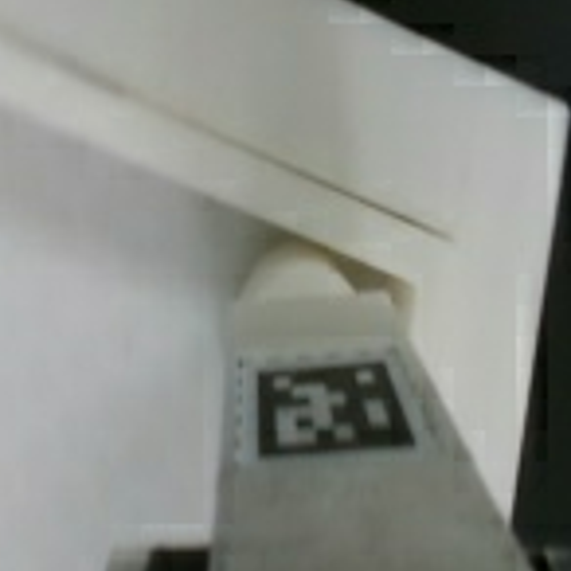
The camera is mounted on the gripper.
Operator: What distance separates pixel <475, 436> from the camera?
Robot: Close to 13.0 centimeters.
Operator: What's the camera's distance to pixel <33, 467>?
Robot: It's about 15.0 centimeters away.
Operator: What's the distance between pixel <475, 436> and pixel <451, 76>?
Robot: Roughly 4.3 centimeters in a straight line.
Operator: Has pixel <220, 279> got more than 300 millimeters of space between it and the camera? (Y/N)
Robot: N
